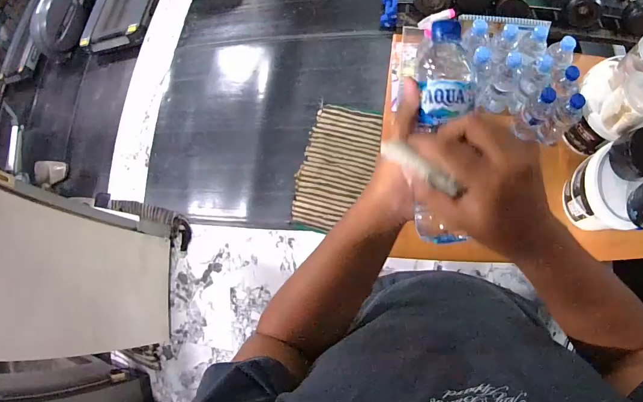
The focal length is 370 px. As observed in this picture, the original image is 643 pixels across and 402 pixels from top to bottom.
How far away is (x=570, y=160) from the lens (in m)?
0.790

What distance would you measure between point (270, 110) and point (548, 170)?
1523mm

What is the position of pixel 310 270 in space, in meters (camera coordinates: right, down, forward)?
(-0.014, 0.077, 0.414)

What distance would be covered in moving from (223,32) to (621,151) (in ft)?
7.461

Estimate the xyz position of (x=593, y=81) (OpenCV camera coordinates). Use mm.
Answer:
(575, -249, 609)

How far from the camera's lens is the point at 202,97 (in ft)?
6.933

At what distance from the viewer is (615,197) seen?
569 mm

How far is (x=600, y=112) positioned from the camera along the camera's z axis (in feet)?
1.942

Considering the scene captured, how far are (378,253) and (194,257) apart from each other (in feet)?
5.548

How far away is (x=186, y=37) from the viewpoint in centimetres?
224.7

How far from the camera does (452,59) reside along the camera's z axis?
0.324 m

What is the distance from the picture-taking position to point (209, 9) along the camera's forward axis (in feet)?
7.537

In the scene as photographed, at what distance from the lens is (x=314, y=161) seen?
6.024 ft

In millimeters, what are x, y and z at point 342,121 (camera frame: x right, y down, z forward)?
(102, -398, 1844)

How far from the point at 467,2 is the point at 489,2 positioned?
0.061m

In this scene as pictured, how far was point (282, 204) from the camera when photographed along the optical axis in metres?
1.843
